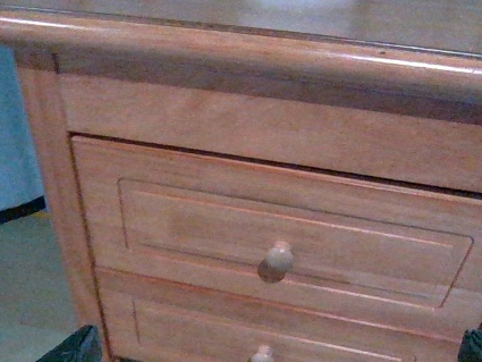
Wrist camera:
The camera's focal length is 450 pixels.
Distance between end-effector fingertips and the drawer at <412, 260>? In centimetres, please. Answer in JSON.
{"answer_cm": 29.7}
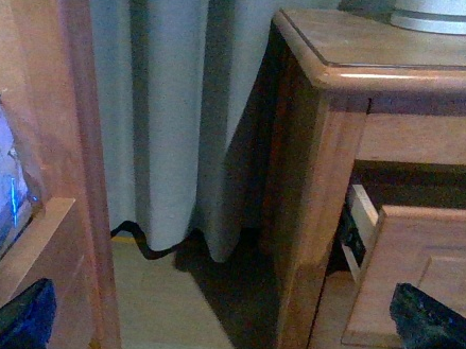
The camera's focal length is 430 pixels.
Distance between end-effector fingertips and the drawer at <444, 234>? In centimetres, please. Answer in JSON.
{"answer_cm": 33.8}
